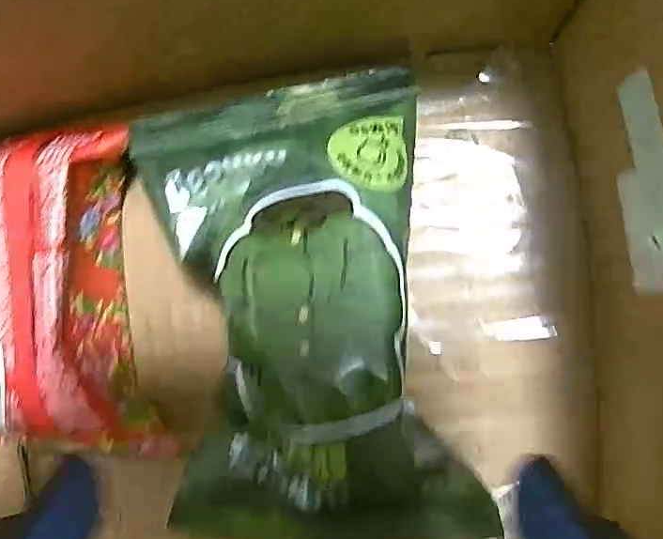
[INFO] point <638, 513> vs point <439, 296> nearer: point <638, 513>
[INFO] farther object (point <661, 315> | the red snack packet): the red snack packet
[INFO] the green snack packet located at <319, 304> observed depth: 0.12 m
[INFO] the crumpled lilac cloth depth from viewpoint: can't see any crumpled lilac cloth
